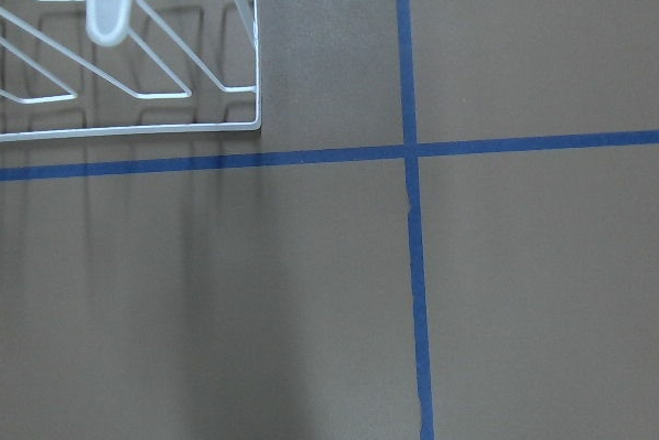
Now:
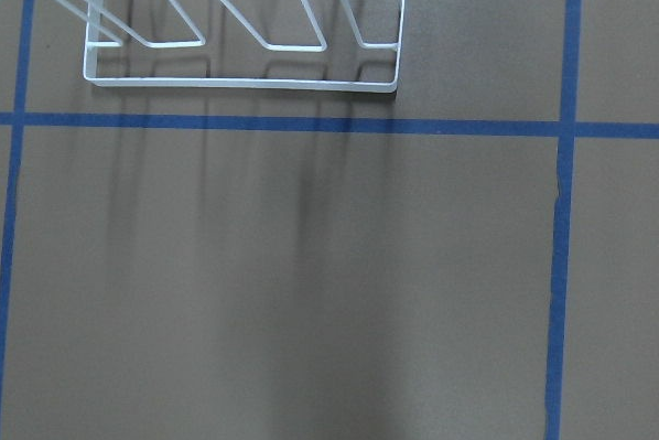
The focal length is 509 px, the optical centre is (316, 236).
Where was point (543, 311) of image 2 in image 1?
[408, 311]
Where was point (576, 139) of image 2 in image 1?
[419, 158]
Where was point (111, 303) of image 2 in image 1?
[7, 353]
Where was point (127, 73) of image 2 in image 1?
[4, 129]
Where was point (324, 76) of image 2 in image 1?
[194, 119]
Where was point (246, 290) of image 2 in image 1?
[139, 325]
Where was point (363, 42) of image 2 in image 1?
[224, 87]
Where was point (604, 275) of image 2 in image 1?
[455, 274]
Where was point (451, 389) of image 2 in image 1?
[336, 392]
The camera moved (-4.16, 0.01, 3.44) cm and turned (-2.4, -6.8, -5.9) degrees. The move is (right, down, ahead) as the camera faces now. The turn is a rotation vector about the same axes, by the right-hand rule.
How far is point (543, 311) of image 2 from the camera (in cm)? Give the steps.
Match in image 1: (408, 311)
Lens distortion: small
With the camera's turn undone = (408, 311) rotated by (2.4, 6.8, 5.9) degrees = (464, 304)
Disparity in x = 464 − 543 = -79 px
Pixels from centre = 464 − 316 = 148 px
Depth = (focal length × move right − pixels from centre × move ahead) ÷ disparity = (509 × (-4.16) − 148 × 3.44) ÷ (-79) = (-2117.44 − 509.12) ÷ (-79) = -2626.56 ÷ (-79) = 33.2 cm
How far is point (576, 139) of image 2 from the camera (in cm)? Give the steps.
Match in image 1: (419, 158)
Lens distortion: small
With the camera's turn undone = (419, 158) rotated by (2.4, 6.8, 5.9) degrees = (494, 148)
Disparity in x = 494 − 576 = -82 px
Pixels from centre = 494 − 316 = 178 px
Depth = (focal length × move right − pixels from centre × move ahead) ÷ disparity = (509 × (-4.16) − 178 × 3.44) ÷ (-82) = (-2117.44 − 612.32) ÷ (-82) = -2729.76 ÷ (-82) = 33.3 cm
